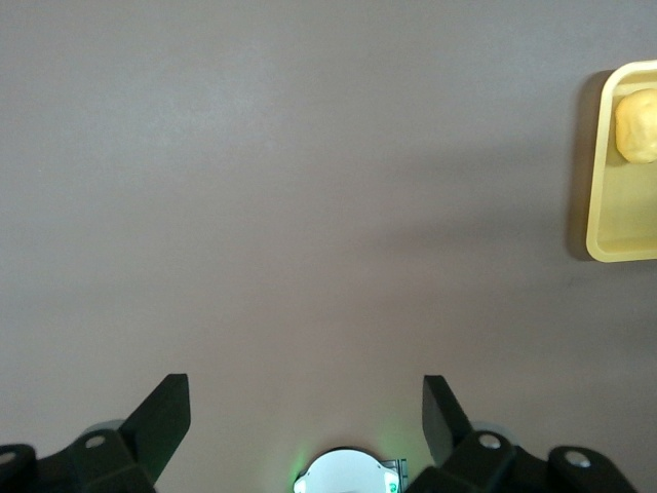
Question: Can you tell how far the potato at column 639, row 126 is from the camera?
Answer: ~500 millimeters

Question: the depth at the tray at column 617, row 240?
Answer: ~567 millimeters

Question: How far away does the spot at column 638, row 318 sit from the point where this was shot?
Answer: ~599 millimeters

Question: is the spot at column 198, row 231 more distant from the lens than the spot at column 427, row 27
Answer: yes

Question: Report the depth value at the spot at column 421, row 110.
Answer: ~532 millimeters

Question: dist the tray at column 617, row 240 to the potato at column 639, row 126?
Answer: ~159 millimeters

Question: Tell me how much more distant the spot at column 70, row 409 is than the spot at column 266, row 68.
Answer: ~155 millimeters

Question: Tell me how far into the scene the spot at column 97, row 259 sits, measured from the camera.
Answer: ~603 millimeters

